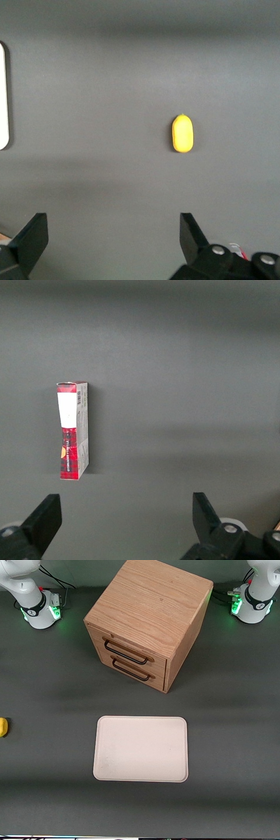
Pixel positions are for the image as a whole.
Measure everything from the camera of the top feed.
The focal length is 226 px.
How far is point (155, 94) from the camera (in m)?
0.526
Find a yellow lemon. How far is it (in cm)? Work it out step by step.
Location: (182, 133)
Edges: (181, 113), (183, 153)
Apparent span = sqrt((183 - 181)**2 + (153 - 113)**2) = 40 px
Physical span ~ 8.6 cm
Depth = focal length * physical span / apparent span = 226 * 8.6 / 40 = 48.6 cm
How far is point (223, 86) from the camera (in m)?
0.510
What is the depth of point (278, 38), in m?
0.495
